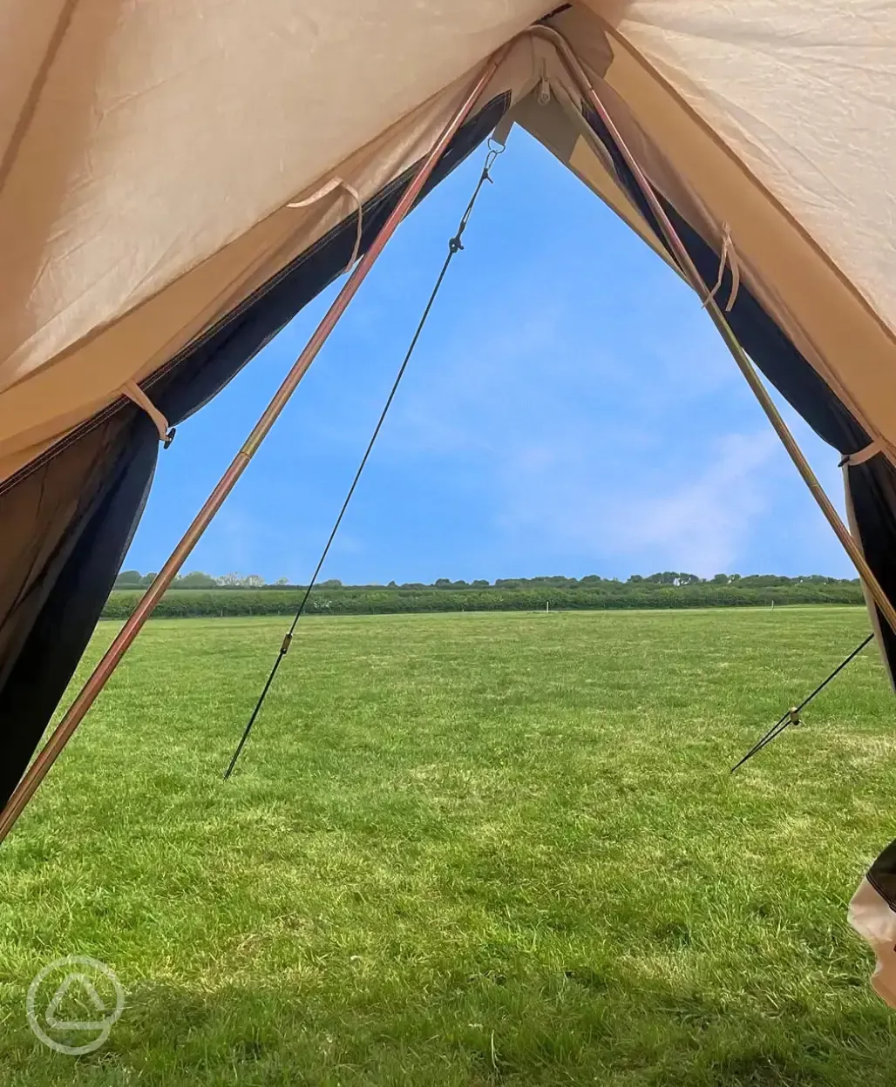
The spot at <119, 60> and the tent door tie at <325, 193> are 1.5 ft apart.
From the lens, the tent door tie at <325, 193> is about 7.2 ft away.
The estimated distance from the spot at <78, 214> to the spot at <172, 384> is 1.4 ft.
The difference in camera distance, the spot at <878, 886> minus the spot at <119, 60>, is 1.7 ft.
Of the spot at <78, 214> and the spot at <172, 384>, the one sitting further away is the spot at <172, 384>.
